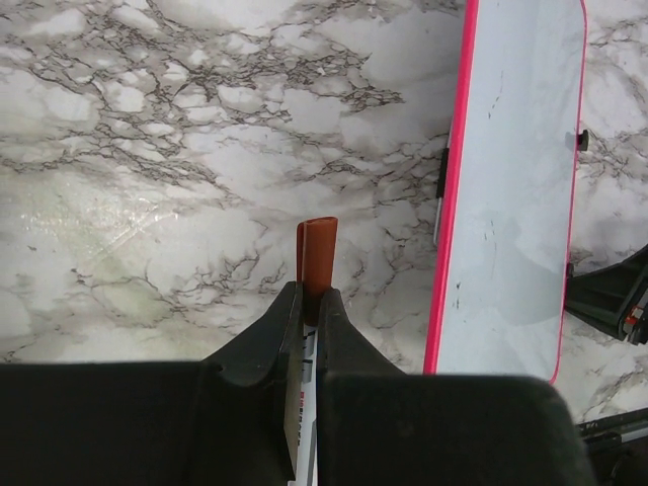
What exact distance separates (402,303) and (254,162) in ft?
0.658

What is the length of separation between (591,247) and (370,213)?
1.000ft

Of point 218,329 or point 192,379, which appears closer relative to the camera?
point 192,379

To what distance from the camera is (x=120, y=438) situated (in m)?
0.031

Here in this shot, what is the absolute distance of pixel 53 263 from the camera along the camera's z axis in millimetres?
307

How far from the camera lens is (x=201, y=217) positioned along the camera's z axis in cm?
34.3

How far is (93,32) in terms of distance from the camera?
1.039 ft

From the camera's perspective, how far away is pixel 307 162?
1.224 feet

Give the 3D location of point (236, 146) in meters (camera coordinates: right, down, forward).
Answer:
(-0.080, -0.090, 0.352)

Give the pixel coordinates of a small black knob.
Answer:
(581,139)

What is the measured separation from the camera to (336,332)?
0.100 meters

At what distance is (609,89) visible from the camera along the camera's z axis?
0.499 meters

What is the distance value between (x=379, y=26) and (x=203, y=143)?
0.704 feet

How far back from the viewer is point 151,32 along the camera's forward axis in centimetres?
33.0

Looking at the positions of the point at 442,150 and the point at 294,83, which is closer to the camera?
the point at 294,83

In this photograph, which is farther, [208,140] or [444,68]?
[444,68]

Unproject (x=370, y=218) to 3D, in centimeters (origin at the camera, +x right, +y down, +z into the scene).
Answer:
(4.3, -2.9, 39.3)
